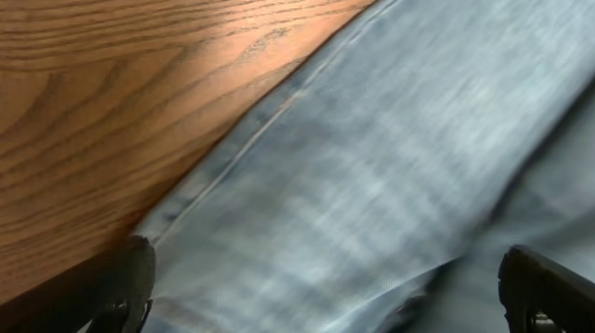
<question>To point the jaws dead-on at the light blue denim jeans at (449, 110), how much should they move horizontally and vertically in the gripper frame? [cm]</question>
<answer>8.0 cm right; 3.1 cm down</answer>
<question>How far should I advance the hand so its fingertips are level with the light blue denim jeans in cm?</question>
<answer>approx. 16.3 cm</answer>
